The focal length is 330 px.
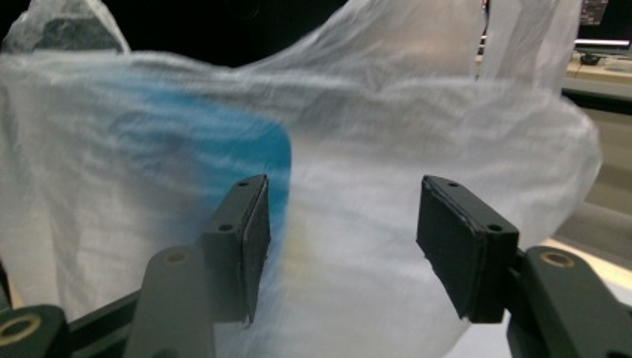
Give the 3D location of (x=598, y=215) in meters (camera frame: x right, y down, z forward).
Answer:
(1.383, 0.181, 1.571)

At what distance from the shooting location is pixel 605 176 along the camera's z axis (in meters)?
1.22

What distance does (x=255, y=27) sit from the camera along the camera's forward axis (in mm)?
1494

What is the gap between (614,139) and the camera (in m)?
1.16

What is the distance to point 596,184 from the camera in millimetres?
1244

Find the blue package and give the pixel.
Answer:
(216, 140)

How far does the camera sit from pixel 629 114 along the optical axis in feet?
2.70

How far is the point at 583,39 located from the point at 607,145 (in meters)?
0.47

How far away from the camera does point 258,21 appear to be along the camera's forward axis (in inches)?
58.95

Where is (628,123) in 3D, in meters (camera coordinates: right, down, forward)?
(1.088, -0.193, 1.122)

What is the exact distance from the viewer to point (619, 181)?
47.10 inches

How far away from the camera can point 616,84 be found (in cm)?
99.9

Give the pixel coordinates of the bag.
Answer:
(373,134)
